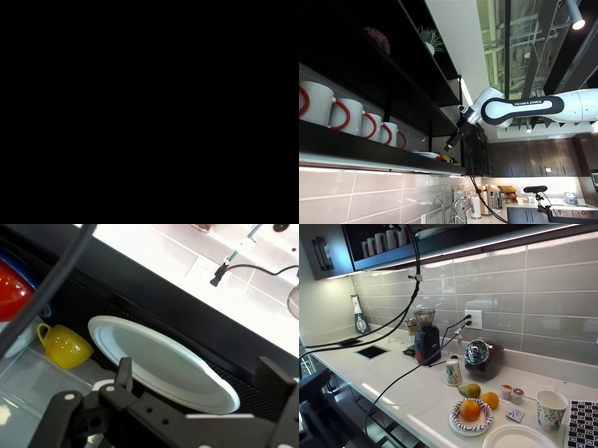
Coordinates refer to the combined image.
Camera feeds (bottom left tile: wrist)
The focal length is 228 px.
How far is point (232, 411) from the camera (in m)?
0.27
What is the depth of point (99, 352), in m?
0.46
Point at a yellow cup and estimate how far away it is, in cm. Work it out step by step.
Position in the image: (68, 348)
Endpoints: (37, 327), (84, 361)
Apparent size = sqrt((84 - 37)^2 + (361 - 327)^2) = 58 px
True size: about 11.2 cm
Distance = focal length * true size / apparent size = 228 * 11.2 / 58 = 44.0 cm
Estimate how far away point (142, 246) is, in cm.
71.5
